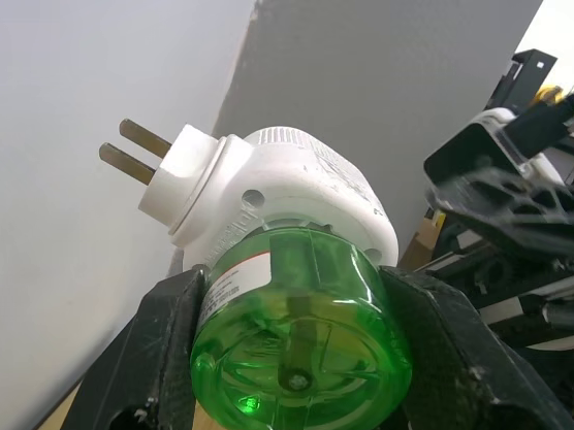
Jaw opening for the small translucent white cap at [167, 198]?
Approximately 0.5 inches
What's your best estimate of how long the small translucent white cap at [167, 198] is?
Approximately 1.1 inches
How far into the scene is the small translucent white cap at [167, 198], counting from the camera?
Approximately 4.1 inches
